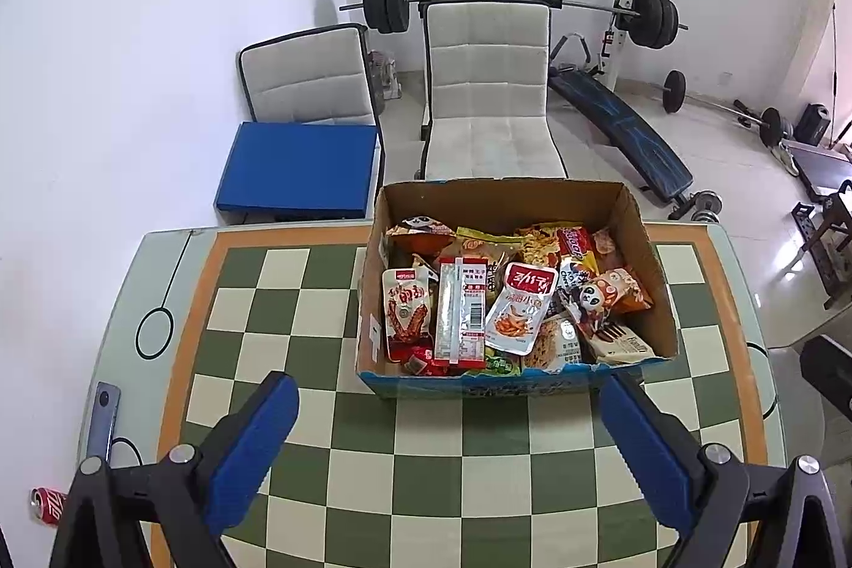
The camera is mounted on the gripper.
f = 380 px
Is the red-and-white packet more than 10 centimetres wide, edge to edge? no
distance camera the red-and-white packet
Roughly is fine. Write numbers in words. forty-three centimetres
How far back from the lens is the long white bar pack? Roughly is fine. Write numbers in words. forty-one centimetres
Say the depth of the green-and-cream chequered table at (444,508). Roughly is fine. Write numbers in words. thirty-four centimetres
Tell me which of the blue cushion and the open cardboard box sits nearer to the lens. the open cardboard box
